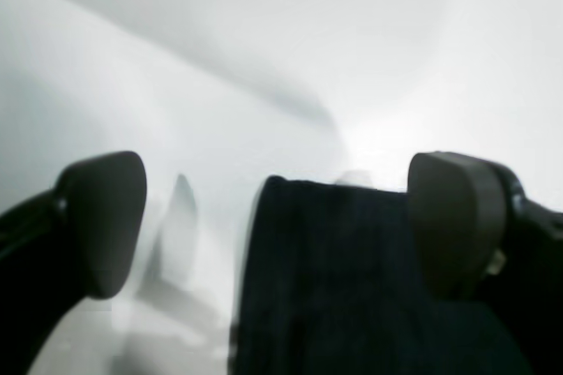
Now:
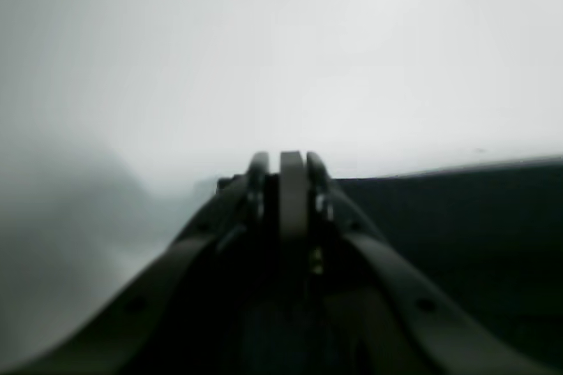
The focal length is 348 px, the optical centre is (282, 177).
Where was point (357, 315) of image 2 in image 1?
on the gripper
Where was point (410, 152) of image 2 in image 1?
out of view
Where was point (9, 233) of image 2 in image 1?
out of view
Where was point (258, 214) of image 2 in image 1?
on the gripper
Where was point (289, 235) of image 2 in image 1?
moved
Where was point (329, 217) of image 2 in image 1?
on the gripper
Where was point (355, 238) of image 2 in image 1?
on the gripper
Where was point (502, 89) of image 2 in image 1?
out of view
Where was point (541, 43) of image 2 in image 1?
out of view
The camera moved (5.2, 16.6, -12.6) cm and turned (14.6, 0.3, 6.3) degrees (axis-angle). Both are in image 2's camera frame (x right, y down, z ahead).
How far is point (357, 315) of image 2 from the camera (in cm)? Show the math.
Same point in image 1: it moves with the camera, so can't triangulate
Estimated depth ≈ 7.7 cm
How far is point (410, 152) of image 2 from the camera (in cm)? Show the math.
Same point in image 1: out of view, so can't triangulate
Estimated depth ≈ 23.4 cm
